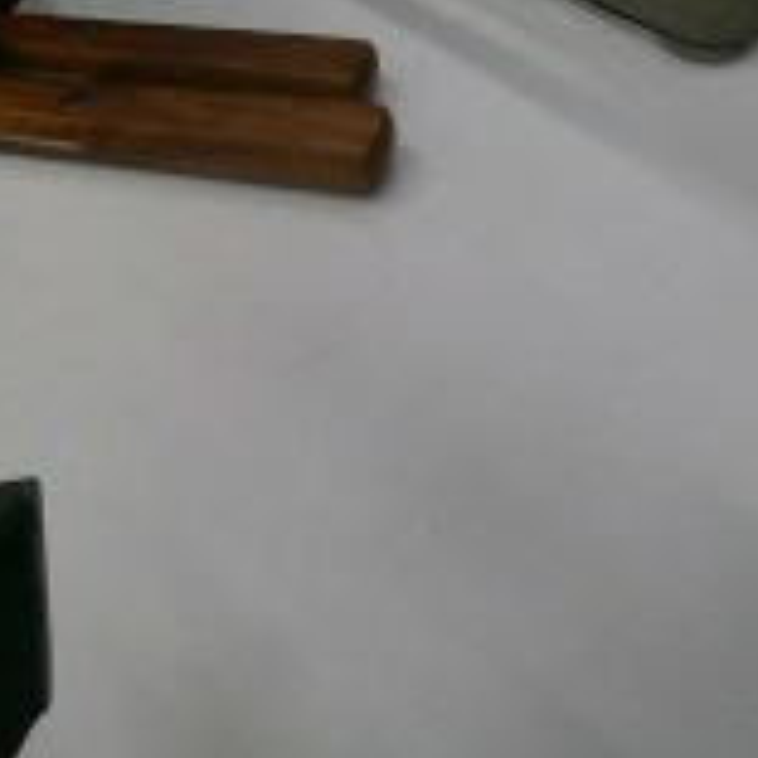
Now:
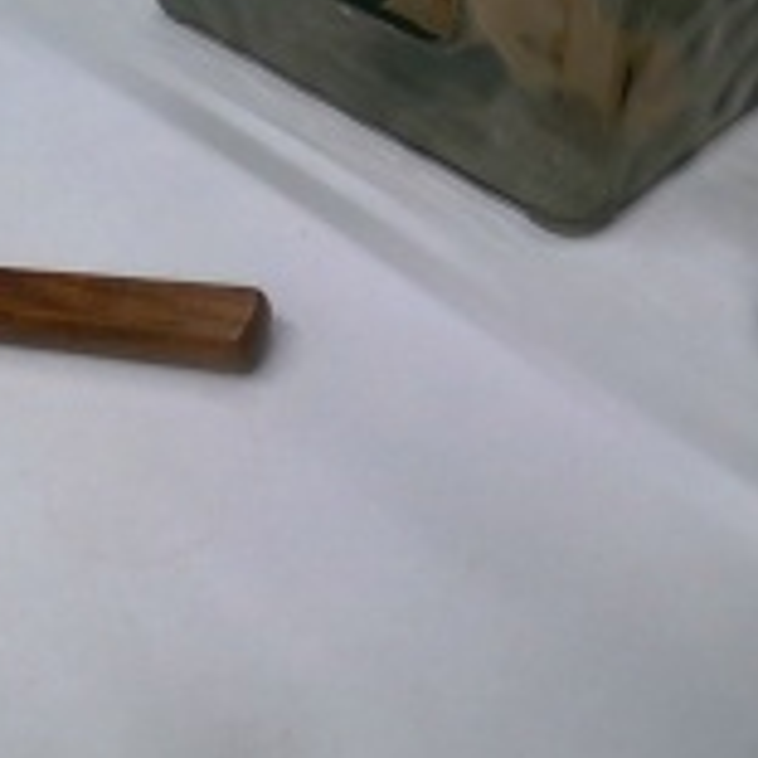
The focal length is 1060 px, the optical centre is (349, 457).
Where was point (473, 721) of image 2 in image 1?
[630, 520]
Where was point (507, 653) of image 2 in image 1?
[663, 456]
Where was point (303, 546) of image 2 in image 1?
[440, 353]
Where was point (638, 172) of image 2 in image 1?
out of view
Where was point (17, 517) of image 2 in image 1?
[135, 324]
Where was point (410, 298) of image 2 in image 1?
[540, 121]
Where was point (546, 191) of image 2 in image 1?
[681, 19]
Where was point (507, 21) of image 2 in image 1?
out of view
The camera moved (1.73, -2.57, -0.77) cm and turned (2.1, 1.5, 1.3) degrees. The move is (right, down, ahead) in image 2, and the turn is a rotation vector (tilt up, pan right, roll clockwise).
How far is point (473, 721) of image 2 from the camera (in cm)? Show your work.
In image 1: (630, 520)
Lens distortion: small
Corrected for the turn = (630, 520) rotated by (-2.1, -1.5, -1.3) degrees = (603, 552)
Disparity in y = 552 − 721 = -169 px
Pixels from centre = 552 − 457 = 95 px
Depth = (focal length × move down − pixels from centre × move ahead) ÷ disparity = (1060 × (-2.57) − 95 × (-0.77)) ÷ (-169) = (-2724.2 − (-73.15)) ÷ (-169) = -2651.05 ÷ (-169) = 15.7 cm
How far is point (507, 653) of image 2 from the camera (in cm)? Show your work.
In image 1: (663, 456)
Lens distortion: small
Corrected for the turn = (663, 456) rotated by (-2.1, -1.5, -1.3) degrees = (634, 488)
Disparity in y = 488 − 653 = -165 px
Pixels from centre = 488 − 457 = 31 px
Depth = (focal length × move down − pixels from centre × move ahead) ÷ disparity = (1060 × (-2.57) − 31 × (-0.77)) ÷ (-165) = (-2724.2 − (-23.87)) ÷ (-165) = -2700.33 ÷ (-165) = 16.4 cm
